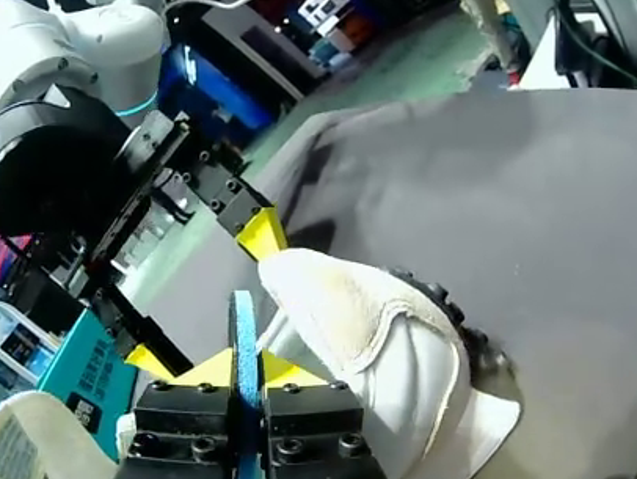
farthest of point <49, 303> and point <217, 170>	point <49, 303>
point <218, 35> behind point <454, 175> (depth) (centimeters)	491
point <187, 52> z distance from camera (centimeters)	521
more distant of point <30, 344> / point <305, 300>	point <30, 344>
